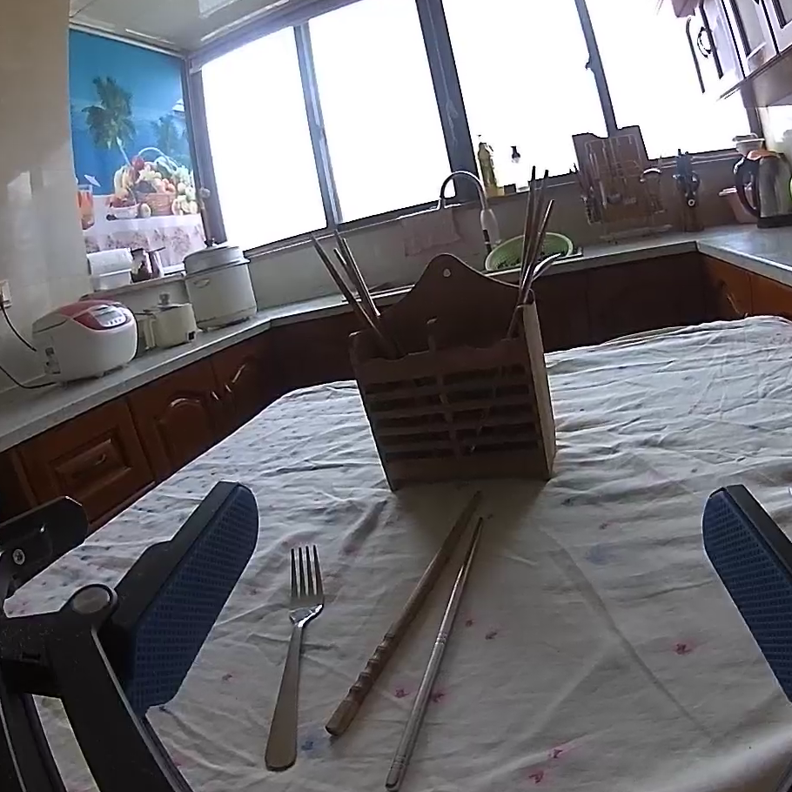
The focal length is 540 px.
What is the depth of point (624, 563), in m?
0.283
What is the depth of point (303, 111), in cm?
238.2
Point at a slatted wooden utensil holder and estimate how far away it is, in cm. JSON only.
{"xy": [463, 406], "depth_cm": 41.5}
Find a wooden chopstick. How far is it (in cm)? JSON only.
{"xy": [395, 634], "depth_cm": 25.5}
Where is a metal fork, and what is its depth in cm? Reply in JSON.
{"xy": [308, 594], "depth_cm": 30.4}
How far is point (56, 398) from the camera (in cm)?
102.7
